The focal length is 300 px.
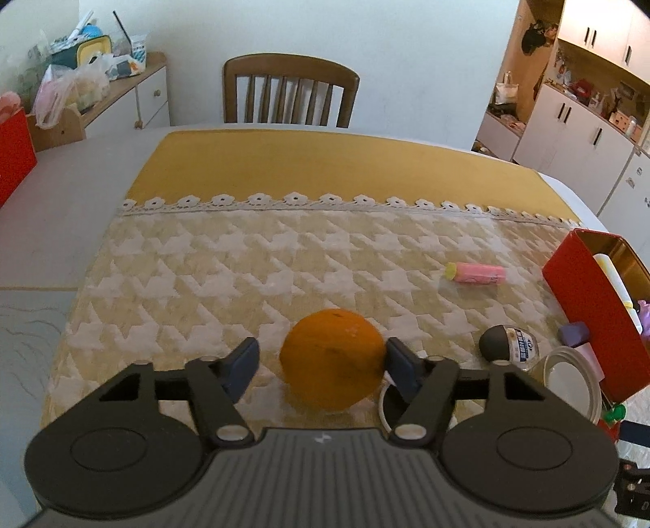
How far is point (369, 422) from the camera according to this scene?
160 millimetres

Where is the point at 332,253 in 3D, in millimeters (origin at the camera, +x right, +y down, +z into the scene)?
(8, -14, 247)

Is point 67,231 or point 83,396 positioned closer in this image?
point 83,396

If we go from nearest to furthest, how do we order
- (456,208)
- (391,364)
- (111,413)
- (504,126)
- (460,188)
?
(111,413) < (391,364) < (456,208) < (460,188) < (504,126)

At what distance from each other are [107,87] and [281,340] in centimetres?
69.6

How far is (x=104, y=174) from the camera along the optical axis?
0.29 metres

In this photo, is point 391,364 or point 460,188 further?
point 460,188

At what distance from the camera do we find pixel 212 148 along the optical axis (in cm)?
34.5

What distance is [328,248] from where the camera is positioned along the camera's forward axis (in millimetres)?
251

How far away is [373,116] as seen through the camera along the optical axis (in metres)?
1.07

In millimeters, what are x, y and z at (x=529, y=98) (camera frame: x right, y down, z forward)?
(1981, -1654, 2052)

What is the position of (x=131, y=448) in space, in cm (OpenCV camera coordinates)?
(-4.1, 3.8, 4.7)

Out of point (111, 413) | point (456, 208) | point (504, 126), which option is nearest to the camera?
point (111, 413)

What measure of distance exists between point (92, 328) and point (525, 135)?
290.7 centimetres

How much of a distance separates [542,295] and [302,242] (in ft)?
0.81

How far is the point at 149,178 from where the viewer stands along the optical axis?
0.29 metres

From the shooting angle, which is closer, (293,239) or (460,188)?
(293,239)

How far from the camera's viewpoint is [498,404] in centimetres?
6.3

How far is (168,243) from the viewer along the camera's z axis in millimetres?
230

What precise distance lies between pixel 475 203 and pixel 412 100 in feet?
3.01

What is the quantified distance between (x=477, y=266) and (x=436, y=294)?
4.9 cm

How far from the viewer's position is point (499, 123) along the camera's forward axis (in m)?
2.28

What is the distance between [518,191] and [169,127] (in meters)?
0.56
